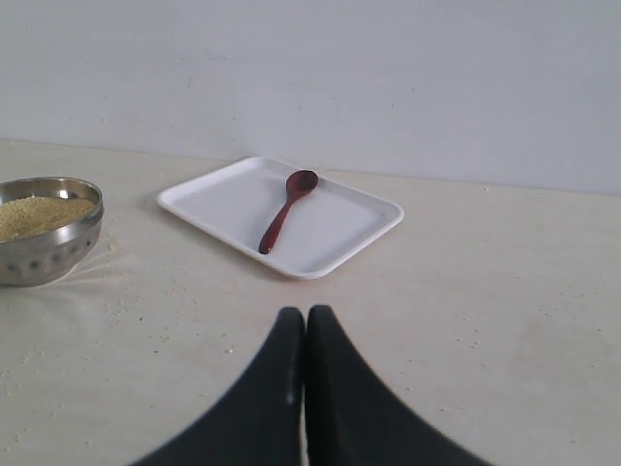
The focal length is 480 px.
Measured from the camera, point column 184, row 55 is 64.4 cm away.
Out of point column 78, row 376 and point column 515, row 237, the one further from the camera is point column 515, row 237.
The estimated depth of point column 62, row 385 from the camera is 34.8 cm.
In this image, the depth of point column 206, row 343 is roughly 38.8 cm.
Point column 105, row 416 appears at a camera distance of 32.7 cm.
